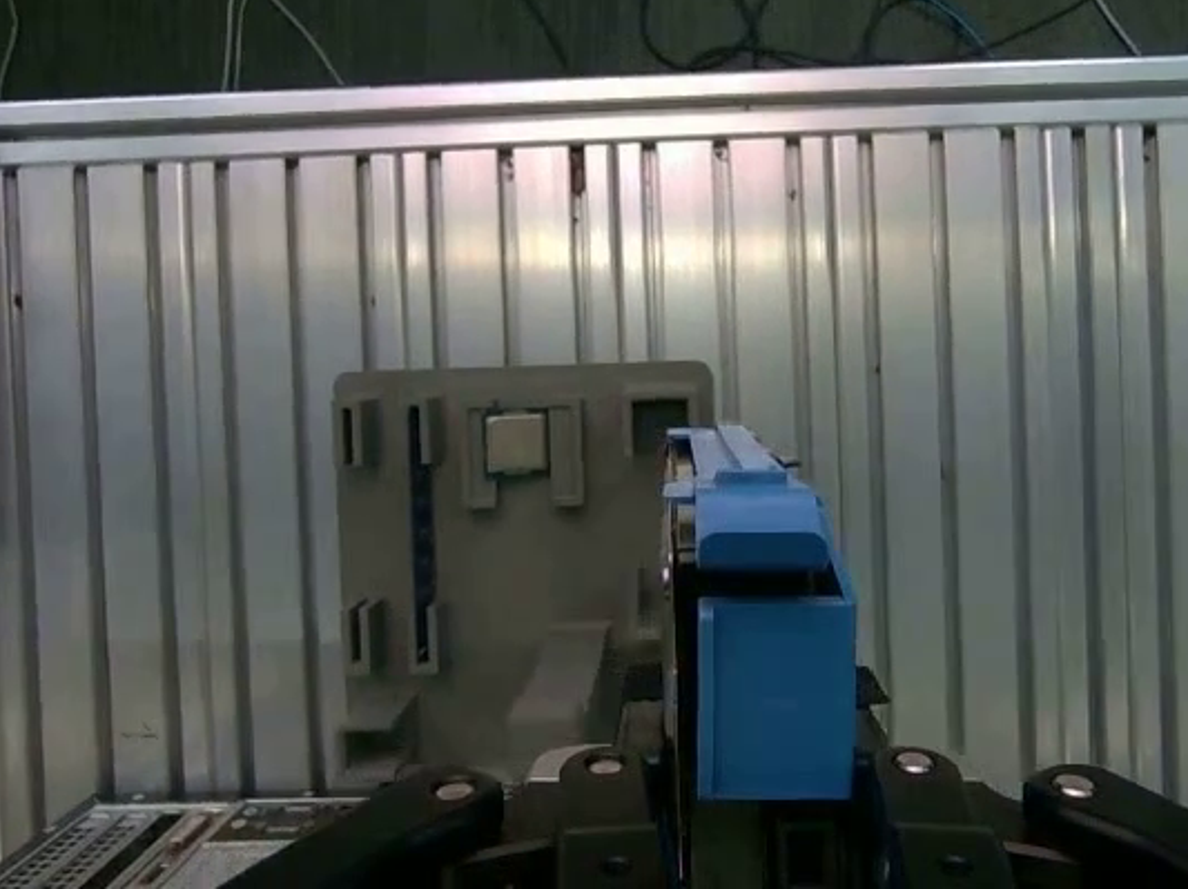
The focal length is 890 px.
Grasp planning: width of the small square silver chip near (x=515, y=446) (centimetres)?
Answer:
3.3 centimetres wide.
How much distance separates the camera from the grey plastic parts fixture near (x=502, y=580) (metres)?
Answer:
Roughly 0.484 metres.
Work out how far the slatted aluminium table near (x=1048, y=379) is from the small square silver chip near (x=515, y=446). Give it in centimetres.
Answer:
Roughly 29.6 centimetres in a straight line.
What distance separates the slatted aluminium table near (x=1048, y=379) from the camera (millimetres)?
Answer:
About 492 millimetres.
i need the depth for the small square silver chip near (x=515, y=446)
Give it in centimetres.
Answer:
Maybe 47.5 centimetres.
